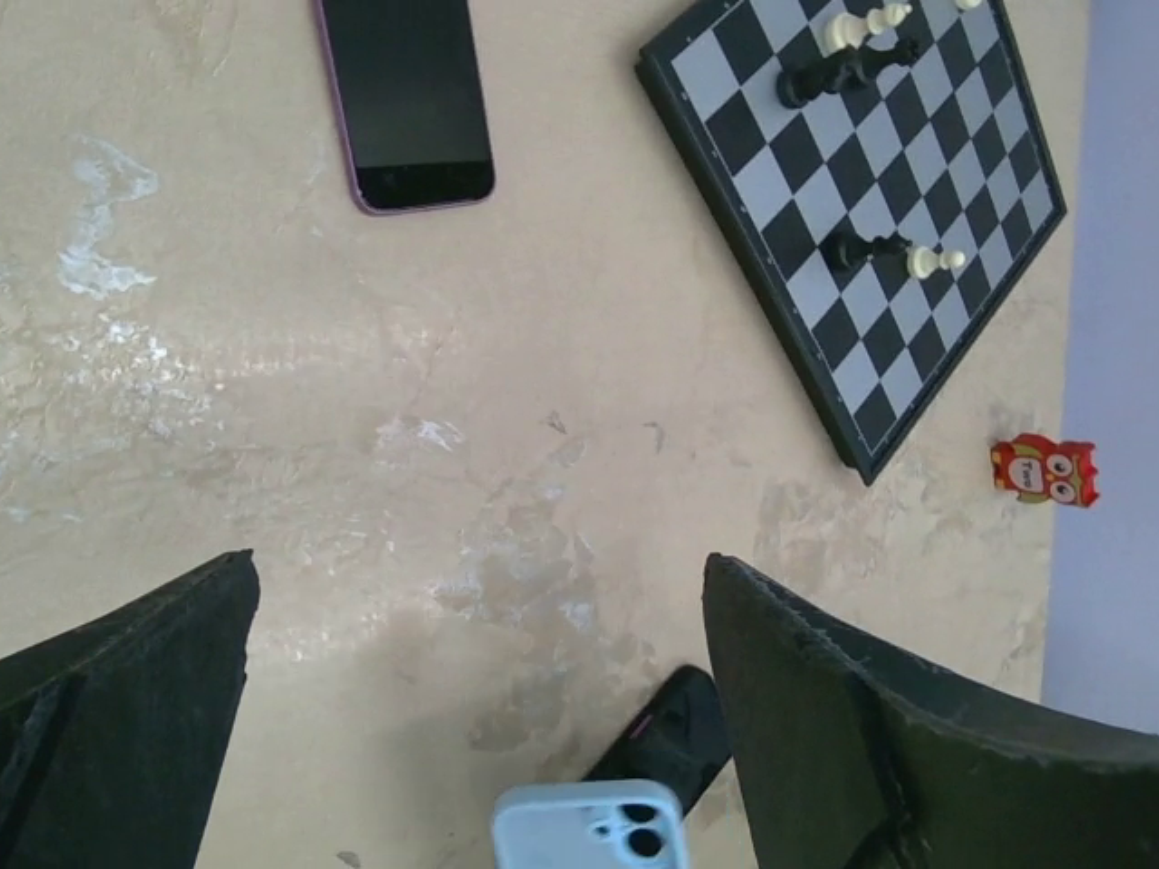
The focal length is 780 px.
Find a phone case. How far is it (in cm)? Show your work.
Position in the image: (580, 824)
Opposite edges: (493, 824), (681, 824)
Span in pixels = 681 - 493 = 188 px
Real span ≈ 7.6 cm
Distance from the camera = focal length · real span / span in pixels = 780 · 7.6 / 188 = 31.5 cm
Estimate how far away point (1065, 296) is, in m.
0.67
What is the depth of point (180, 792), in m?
0.11
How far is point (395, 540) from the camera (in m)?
0.37
